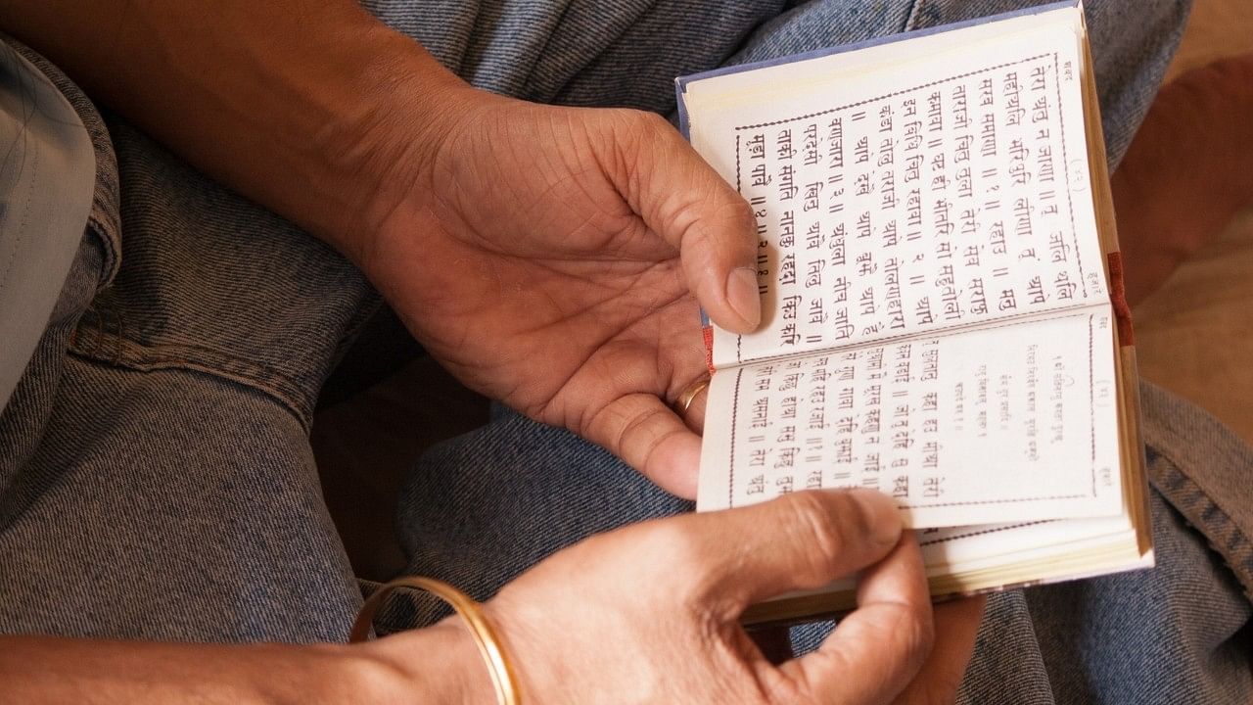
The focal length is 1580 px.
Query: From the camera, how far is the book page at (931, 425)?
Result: 0.461 m
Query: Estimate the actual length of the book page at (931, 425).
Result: 0.120 m
